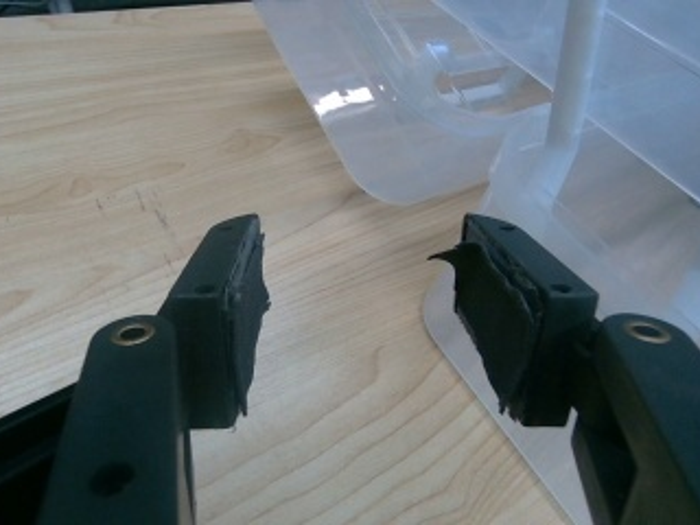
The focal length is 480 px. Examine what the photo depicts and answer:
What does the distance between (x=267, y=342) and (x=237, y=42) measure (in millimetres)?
267

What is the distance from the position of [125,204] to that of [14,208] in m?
0.053

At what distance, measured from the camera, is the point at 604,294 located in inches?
6.00

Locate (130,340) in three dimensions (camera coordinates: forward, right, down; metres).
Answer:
(0.072, -0.034, 0.012)

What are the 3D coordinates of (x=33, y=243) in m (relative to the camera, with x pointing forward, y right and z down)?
(0.222, -0.154, -0.009)

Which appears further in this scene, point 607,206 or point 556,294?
point 607,206

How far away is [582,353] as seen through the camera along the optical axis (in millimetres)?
80

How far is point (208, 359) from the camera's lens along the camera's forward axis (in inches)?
3.08

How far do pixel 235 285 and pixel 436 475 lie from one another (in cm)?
15.6

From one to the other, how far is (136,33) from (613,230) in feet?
1.232

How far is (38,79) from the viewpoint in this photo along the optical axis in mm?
294

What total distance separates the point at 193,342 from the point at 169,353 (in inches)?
0.40

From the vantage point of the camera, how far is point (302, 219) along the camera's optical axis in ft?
0.892

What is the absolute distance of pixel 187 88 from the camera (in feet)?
1.061

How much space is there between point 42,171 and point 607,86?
10.54 inches

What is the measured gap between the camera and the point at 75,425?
5.5cm

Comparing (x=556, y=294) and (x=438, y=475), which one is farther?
(x=438, y=475)

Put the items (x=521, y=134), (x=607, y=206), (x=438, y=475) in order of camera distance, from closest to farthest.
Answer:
(x=521, y=134), (x=438, y=475), (x=607, y=206)

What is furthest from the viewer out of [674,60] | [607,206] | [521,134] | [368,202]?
[607,206]

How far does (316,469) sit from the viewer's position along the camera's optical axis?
19.0 centimetres

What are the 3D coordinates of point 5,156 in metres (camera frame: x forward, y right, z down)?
(0.251, -0.190, -0.059)

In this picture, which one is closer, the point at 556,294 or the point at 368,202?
the point at 556,294

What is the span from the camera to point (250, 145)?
301 mm
